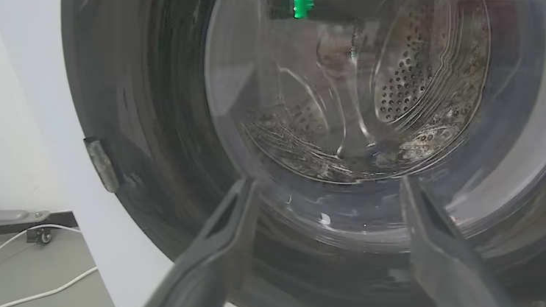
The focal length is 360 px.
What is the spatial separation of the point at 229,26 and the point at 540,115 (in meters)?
0.305

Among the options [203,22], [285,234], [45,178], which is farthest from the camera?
[45,178]

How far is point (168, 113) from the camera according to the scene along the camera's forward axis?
32.1cm

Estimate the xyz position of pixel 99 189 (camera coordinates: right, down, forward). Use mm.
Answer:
(-158, 34, 365)

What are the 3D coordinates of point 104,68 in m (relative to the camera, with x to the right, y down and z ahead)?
(-0.122, -0.062, 0.293)

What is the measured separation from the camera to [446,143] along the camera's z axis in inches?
15.19

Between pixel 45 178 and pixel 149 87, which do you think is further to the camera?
pixel 45 178

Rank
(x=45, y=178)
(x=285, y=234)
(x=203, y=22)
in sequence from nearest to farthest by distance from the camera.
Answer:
(x=203, y=22) < (x=285, y=234) < (x=45, y=178)

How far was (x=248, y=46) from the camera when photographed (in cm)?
33.7

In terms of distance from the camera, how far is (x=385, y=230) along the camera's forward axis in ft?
1.245

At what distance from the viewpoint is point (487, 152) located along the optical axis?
355mm

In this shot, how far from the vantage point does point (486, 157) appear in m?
0.355

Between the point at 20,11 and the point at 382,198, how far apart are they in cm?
35.8

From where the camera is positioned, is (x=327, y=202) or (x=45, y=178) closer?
(x=327, y=202)

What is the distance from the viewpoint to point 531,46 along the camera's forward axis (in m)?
0.308

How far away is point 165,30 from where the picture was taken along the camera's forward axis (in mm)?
295

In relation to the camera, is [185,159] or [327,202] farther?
[327,202]

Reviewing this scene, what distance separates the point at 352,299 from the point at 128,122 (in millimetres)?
273

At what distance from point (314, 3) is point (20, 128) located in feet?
3.096

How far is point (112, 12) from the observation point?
0.278m

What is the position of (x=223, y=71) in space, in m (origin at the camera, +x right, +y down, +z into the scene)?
(-0.043, -0.072, 0.335)

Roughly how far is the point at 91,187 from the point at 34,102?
0.279 feet

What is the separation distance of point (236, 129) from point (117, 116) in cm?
10.1
